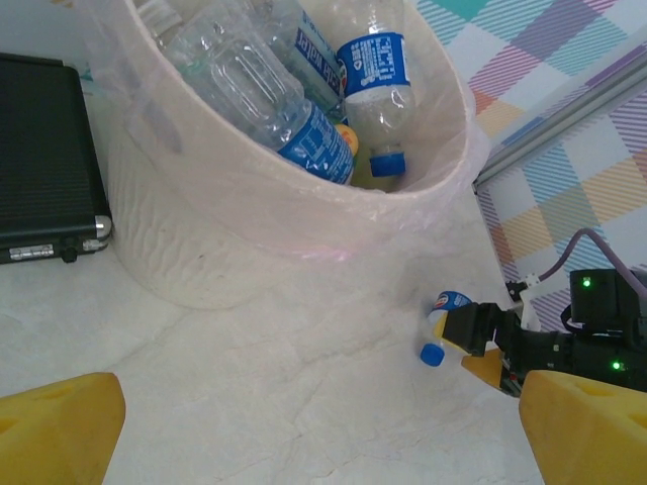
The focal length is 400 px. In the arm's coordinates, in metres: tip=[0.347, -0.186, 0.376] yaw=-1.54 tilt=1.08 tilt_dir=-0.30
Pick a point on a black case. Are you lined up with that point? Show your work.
Black case: pixel (55, 212)
Going straight down, the gripper lands at: (116, 456)
Error right in the picture: about -0.103 m
Error up in the picture: about 0.188 m
Picture right, in the arm's axes = (cos(yaw), sin(yaw)) = (cos(-1.54), sin(-1.54)) = (0.031, -1.000)
Picture up, in the arm's axes = (-sin(yaw), cos(yaw)) = (1.000, 0.031)
Move = error right * picture right + error up * picture up = -0.103 * (0.031, -1.000) + 0.188 * (1.000, 0.031) = (0.185, 0.109) m
New position = tip + move = (0.347, -0.186) + (0.185, 0.109) = (0.532, -0.077) m
Distance to move = sqrt(0.185^2 + 0.109^2) = 0.215 m
Lined up (within 0.02 m)? 0.215 >= 0.02, so no
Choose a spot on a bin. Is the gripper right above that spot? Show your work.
Bin: pixel (218, 219)
Going straight down, the gripper lands at: (116, 456)
Error right in the picture: about 0.002 m
Error up in the picture: about 0.122 m
Picture right, in the arm's axes = (cos(yaw), sin(yaw)) = (cos(-1.54), sin(-1.54)) = (0.031, -1.000)
Picture up, in the arm's axes = (-sin(yaw), cos(yaw)) = (1.000, 0.031)
Move = error right * picture right + error up * picture up = 0.002 * (0.031, -1.000) + 0.122 * (1.000, 0.031) = (0.122, 0.002) m
New position = tip + move = (0.347, -0.186) + (0.122, 0.002) = (0.469, -0.184) m
Distance to move = sqrt(0.122^2 + 0.002^2) = 0.122 m
Lined up (within 0.02 m)? 0.122 >= 0.02, so no
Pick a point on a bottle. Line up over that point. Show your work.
Bottle: pixel (367, 39)
Going straight down, the gripper lands at: (116, 456)
Error right in the picture: about 0.083 m
Error up in the picture: about 0.286 m
Picture right, in the arm's axes = (cos(yaw), sin(yaw)) = (cos(-1.54), sin(-1.54)) = (0.031, -1.000)
Picture up, in the arm's axes = (-sin(yaw), cos(yaw)) = (1.000, 0.031)
Move = error right * picture right + error up * picture up = 0.083 * (0.031, -1.000) + 0.286 * (1.000, 0.031) = (0.289, -0.074) m
New position = tip + move = (0.347, -0.186) + (0.289, -0.074) = (0.636, -0.260) m
Distance to move = sqrt(0.289^2 + (-0.074)^2) = 0.298 m
Lined up before moving (within 0.02 m)? 0.298 >= 0.02, so no
